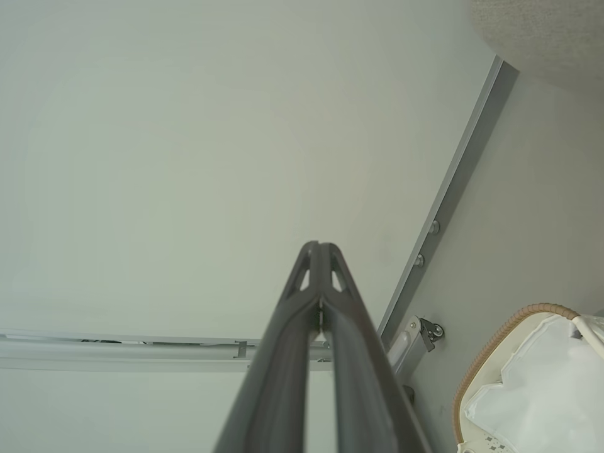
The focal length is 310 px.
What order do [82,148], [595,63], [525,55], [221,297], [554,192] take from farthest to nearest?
[221,297] → [82,148] → [554,192] → [525,55] → [595,63]

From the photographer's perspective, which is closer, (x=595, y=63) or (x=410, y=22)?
(x=595, y=63)

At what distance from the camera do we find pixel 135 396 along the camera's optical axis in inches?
26.37

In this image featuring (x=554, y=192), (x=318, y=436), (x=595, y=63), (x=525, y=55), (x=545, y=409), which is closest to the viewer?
(x=595, y=63)

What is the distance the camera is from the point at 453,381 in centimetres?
69.7

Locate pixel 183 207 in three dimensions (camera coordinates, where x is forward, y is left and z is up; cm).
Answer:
(65.7, 25.0, 4.0)

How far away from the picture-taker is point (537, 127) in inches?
21.28

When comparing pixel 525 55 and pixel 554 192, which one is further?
pixel 554 192

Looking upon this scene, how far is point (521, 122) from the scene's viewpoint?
1.893 feet

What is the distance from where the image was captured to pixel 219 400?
2.312ft

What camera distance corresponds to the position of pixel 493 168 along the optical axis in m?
0.64

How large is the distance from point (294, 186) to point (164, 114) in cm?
28.2

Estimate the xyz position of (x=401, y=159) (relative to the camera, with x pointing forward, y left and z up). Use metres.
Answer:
(0.650, -0.212, 0.143)

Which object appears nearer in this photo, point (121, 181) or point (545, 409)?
point (545, 409)

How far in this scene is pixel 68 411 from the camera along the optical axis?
0.61m

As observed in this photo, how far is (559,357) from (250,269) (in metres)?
0.61

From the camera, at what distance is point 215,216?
68.0 cm

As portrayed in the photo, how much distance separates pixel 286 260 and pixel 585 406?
581mm

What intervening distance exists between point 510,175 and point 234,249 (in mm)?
609

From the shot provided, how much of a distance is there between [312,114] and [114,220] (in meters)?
0.46

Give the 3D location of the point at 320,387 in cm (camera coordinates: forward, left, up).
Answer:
(77.9, -4.8, -40.9)

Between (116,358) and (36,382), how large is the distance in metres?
0.15

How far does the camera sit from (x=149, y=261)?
711 millimetres
